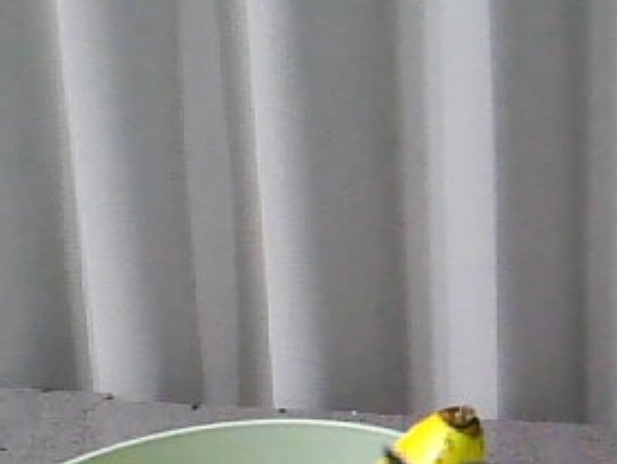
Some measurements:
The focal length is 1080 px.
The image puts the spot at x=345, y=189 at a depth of 28.4 inches.
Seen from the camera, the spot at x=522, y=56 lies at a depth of 25.9 inches.
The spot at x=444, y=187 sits 27.6 inches from the camera.
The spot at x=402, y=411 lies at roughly 29.8 inches from the camera.
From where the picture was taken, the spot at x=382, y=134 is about 27.8 inches away.
